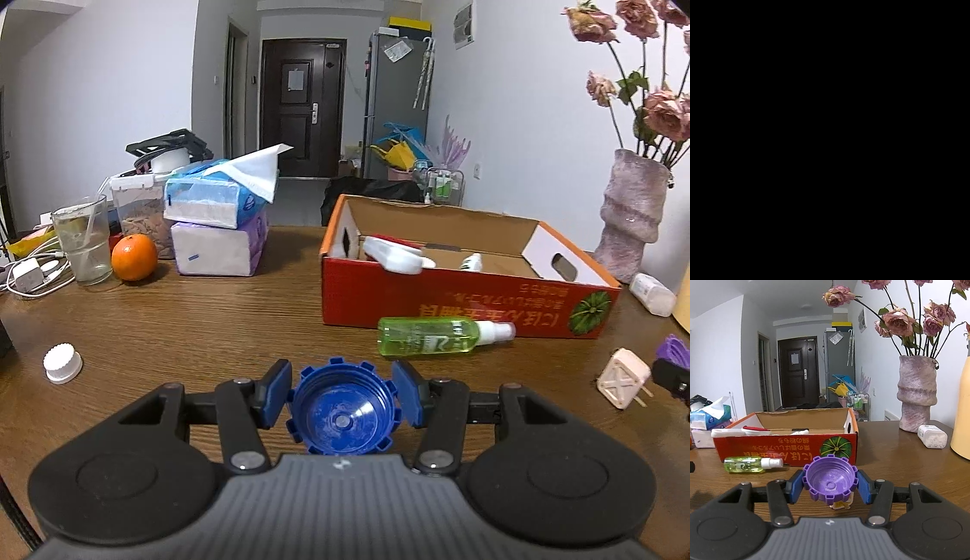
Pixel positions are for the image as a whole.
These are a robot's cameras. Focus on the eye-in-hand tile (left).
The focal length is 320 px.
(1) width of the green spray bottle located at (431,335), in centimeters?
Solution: 3.2 centimeters
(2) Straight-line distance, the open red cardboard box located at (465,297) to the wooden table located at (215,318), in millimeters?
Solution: 238 millimeters
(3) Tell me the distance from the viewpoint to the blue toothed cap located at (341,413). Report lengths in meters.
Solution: 0.143 meters
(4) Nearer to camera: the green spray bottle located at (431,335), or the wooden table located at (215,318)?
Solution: the green spray bottle
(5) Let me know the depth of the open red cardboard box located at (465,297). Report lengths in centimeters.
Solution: 27.3 centimeters
